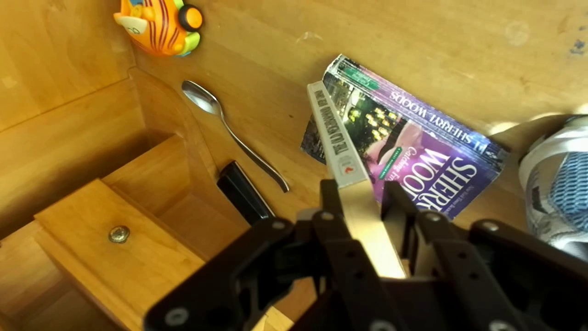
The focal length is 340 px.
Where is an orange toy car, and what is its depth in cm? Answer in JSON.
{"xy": [162, 22], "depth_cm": 37.2}
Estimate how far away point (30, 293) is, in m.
0.44
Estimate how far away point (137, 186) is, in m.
0.51
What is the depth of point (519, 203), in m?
0.30
